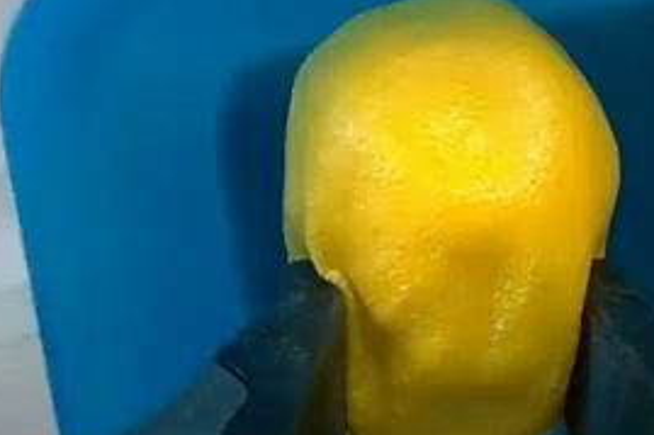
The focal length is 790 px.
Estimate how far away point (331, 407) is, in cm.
7.7
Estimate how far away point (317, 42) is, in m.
0.147
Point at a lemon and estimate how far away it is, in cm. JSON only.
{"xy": [450, 232], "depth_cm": 9.1}
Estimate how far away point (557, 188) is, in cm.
9.1
